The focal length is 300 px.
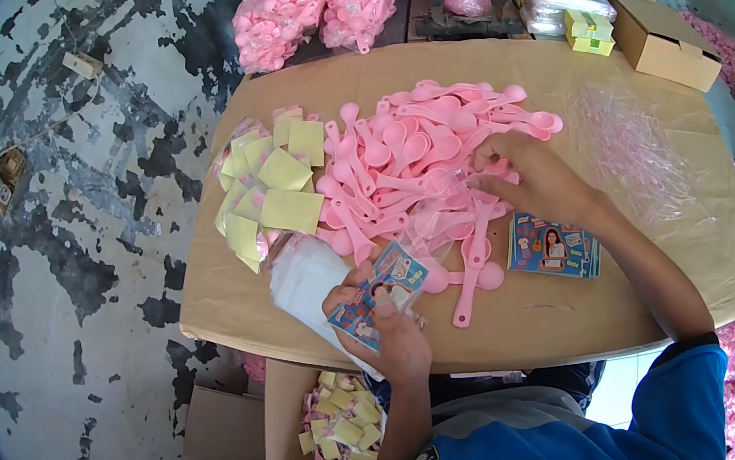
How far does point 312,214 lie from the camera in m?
0.423

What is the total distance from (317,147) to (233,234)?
7.78 inches

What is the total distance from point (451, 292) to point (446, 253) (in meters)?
0.049

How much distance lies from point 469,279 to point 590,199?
16.8cm

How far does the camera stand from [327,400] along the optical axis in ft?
2.980

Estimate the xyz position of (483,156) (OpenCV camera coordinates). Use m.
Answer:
(0.120, -0.077, 0.291)

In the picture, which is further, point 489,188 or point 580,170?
point 580,170

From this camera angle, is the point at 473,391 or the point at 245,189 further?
the point at 473,391

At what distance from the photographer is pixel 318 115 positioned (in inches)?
20.25

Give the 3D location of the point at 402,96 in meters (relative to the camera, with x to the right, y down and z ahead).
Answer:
(0.053, -0.219, 0.458)

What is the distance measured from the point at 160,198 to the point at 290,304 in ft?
2.667

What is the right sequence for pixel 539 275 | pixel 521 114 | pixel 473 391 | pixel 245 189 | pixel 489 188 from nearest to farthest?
pixel 489 188
pixel 539 275
pixel 521 114
pixel 245 189
pixel 473 391

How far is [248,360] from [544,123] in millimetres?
1331

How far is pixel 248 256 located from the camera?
43.8cm

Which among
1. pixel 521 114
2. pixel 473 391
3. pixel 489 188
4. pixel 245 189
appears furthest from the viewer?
pixel 473 391

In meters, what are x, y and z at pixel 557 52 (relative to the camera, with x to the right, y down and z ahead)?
(0.372, -0.361, 0.437)

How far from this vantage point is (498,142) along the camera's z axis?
0.266m

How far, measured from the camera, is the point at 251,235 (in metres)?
0.422

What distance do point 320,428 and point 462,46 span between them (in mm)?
1142

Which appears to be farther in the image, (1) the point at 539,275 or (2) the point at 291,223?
(2) the point at 291,223

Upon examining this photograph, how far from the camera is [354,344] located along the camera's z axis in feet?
0.839

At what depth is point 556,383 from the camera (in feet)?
1.581

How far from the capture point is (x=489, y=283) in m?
0.336
